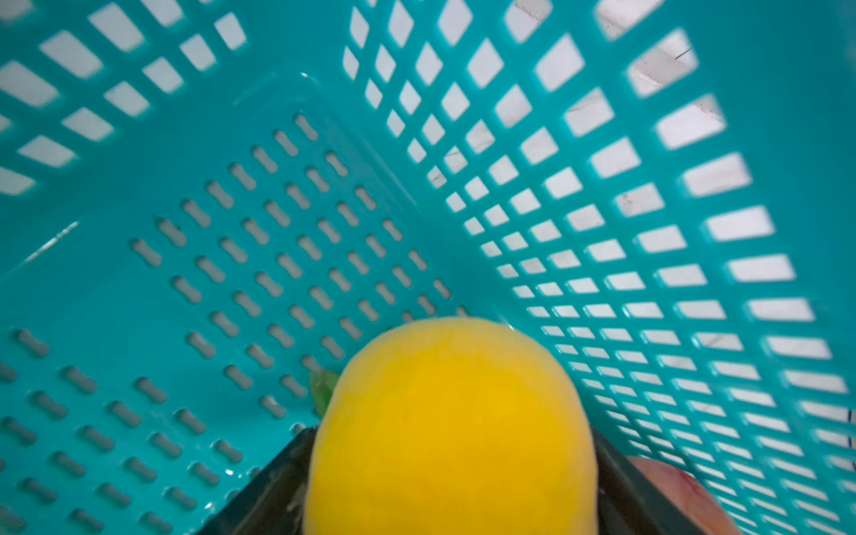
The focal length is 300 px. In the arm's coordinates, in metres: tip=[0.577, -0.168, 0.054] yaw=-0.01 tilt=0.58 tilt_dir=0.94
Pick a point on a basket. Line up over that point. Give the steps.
Basket: at (283, 177)
Where the gripper would land: (416, 399)
Offset right in the image ~ -0.048 m
Offset up in the image ~ 0.081 m
Image right, in the arm's axes = (cos(yaw), sin(yaw)) = (cos(-0.01), sin(-0.01)) = (1.000, -0.010)
Image up, in the arm's axes = (-sin(yaw), cos(yaw)) = (0.010, 1.000)
Move = offset right * image right + offset up * image up = -0.048 * (1.000, -0.010) + 0.081 * (0.010, 1.000) = (-0.047, 0.081) m
New position = tip + move = (0.577, -0.168) + (-0.047, 0.081) = (0.530, -0.087) m
Distance to move = sqrt((-0.047)**2 + 0.081**2) = 0.094 m
Lined up already (within 0.02 m)? 0.094 >= 0.02, so no
